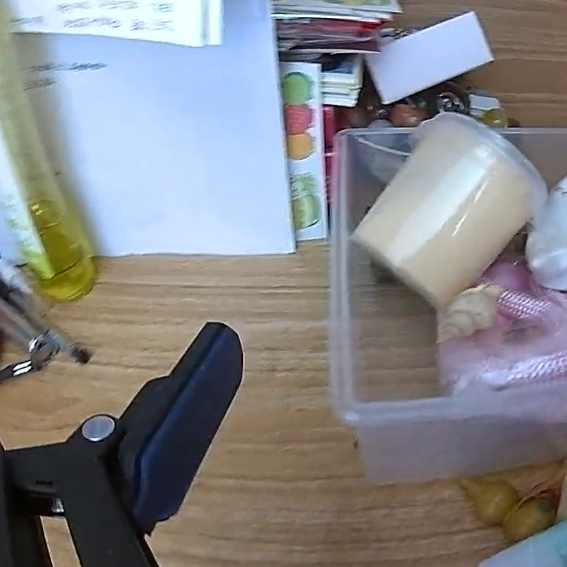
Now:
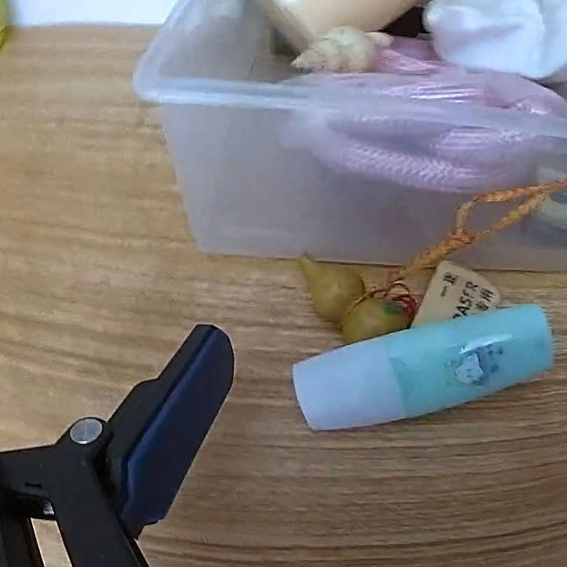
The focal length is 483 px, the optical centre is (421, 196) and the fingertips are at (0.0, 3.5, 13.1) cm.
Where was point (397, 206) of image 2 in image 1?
[539, 434]
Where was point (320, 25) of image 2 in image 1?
[446, 290]
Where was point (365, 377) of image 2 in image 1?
[537, 564]
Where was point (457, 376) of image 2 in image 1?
out of view
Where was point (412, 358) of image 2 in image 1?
out of view
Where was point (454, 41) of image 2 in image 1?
[553, 275]
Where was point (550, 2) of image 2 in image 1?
out of view
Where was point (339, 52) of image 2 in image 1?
[472, 320]
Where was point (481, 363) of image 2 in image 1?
out of view
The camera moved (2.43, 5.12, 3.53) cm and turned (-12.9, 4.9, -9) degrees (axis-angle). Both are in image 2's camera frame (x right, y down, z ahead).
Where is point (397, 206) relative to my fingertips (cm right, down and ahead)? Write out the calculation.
Same point in image 1: (539, 434)
Lens distortion: too large to triangulate
Depth ≈ 13.9 cm
Right of the camera = (x − centre x) × depth ÷ focal length = (397 − 421) × 13.9 ÷ 483 = -0.7 cm
Down from the camera = (y − centre y) × depth ÷ focal length = (206 − 196) × 13.9 ÷ 483 = 0.3 cm
Offset = (right, down, depth) − fingertips = (-0.7, 0.3, 13.9) − (0.0, 3.5, 13.1) = (-0.7, -3.2, 0.8) cm
Between the fingers? no
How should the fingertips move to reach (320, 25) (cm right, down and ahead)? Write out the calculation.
Same point in image 1: (446, 290)
Lens distortion: significant, but it mostly cancels in the depth
Corrected for the turn = (446, 290) rotated by (12.9, -4.9, 9) degrees = (398, 180)
Parallax in y = 180 − 25 = 155 px
Pixels from centre = 180 − 196 = -16 px
Depth = (focal length × move down − pixels from centre × move ahead) ÷ parallax = (483 × 5.12 − (-16) × 3.53) ÷ 155 = (2472.96 − (-56.48)) ÷ 155 = 2529.44 ÷ 155 = 16.3 cm
Right of the camera ≈ -3.6 cm
Down from the camera ≈ -6.1 cm
Offset = (right, down, depth) − fingertips = (-3.6, -6.1, 16.3) − (0.0, 3.5, 13.1) = (-3.6, -9.6, 3.2) cm
Between the fingers? no
